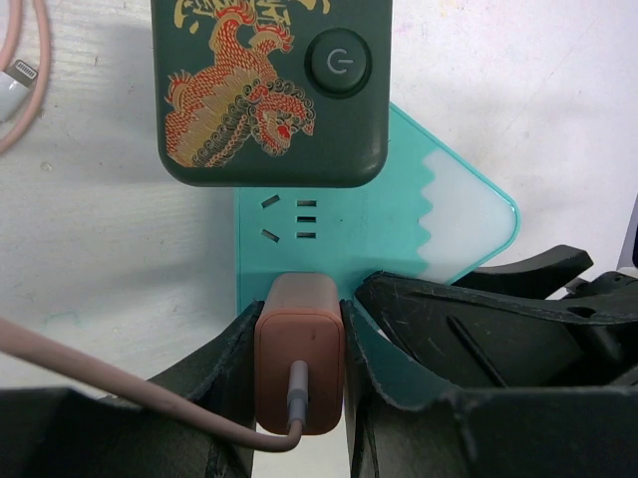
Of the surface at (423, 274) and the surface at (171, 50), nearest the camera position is the surface at (171, 50).
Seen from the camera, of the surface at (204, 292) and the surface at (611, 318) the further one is the surface at (204, 292).
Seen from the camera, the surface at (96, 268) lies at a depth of 16.0 cm.
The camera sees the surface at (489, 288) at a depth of 19.2 cm.
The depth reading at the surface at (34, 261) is 14.8 cm.
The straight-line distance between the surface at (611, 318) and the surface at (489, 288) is 6.0 cm.
